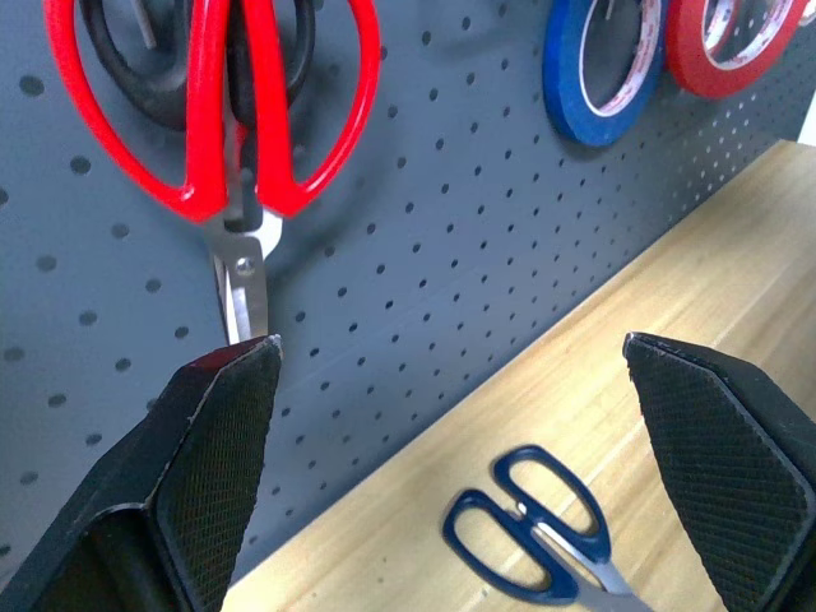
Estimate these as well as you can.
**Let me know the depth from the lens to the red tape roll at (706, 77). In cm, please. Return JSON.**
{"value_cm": 32.5}

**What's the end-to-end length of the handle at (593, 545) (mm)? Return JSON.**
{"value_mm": 77}

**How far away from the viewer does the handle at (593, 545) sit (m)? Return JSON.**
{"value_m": 0.263}

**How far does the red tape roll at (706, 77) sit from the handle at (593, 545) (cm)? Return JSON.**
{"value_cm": 30.0}

